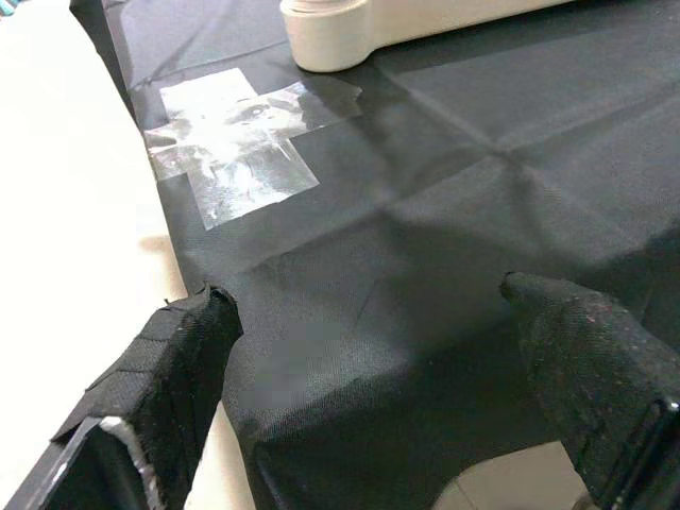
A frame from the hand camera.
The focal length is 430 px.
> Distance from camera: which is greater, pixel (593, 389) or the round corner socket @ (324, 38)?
the round corner socket @ (324, 38)
